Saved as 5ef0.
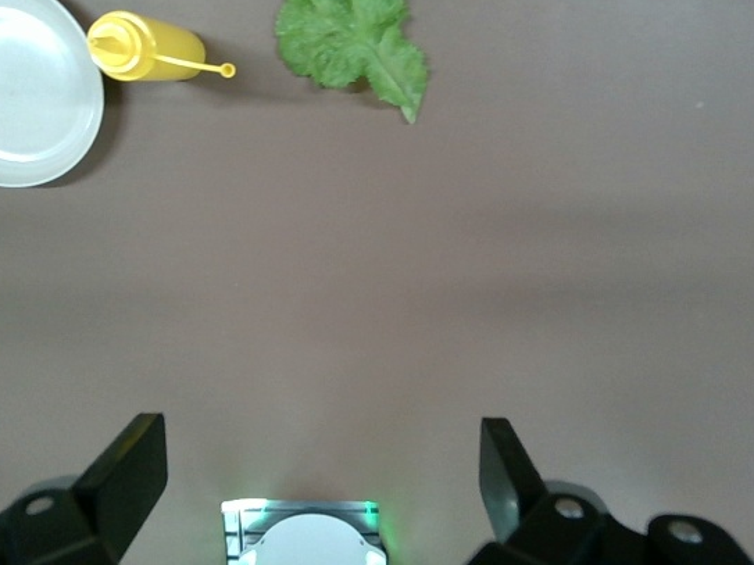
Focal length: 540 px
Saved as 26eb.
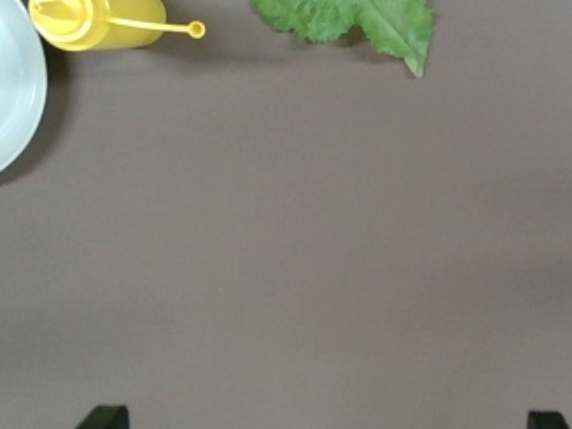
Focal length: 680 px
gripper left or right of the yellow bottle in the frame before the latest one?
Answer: Right
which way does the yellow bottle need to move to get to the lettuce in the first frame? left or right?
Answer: Right
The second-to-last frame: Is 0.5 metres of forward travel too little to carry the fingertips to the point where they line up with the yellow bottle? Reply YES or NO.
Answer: NO
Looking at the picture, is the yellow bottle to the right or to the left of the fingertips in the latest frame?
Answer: Left
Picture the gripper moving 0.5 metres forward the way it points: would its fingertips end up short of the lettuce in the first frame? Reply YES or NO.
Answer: NO
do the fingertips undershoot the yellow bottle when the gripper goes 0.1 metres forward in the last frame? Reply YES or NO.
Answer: YES
